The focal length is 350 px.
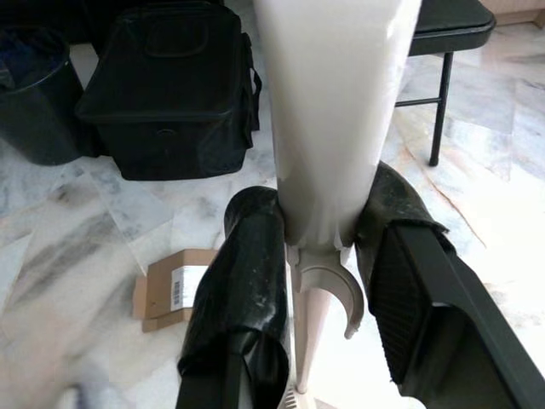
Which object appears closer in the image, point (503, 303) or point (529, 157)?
point (503, 303)

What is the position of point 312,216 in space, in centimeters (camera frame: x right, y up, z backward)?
(0.9, -0.4, -7.9)

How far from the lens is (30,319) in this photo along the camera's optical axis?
775 millimetres

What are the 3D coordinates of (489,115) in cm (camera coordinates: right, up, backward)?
(68.8, 26.6, -110.2)

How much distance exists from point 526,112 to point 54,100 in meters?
1.37

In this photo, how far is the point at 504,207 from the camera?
0.92 m

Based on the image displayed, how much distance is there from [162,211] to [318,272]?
33.78 inches

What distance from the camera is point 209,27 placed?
930 millimetres

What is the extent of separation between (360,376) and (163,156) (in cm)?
66.5

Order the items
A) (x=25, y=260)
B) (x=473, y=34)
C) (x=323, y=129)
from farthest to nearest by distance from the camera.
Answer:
(x=25, y=260), (x=473, y=34), (x=323, y=129)

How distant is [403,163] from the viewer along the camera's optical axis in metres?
0.99

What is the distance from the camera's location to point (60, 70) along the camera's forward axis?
2.693ft

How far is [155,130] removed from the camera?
79.3cm

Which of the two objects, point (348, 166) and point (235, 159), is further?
point (235, 159)

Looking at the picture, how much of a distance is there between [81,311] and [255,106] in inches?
28.60

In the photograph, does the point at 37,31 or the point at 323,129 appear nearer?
the point at 323,129

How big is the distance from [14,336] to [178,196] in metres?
0.47

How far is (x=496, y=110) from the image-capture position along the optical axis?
3.654 ft

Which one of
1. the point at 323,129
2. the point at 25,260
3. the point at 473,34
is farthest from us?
the point at 25,260

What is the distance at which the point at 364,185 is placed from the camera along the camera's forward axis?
0.07m

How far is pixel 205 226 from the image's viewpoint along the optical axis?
2.874 ft

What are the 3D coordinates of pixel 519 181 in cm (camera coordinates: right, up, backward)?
(68.8, 5.0, -96.4)
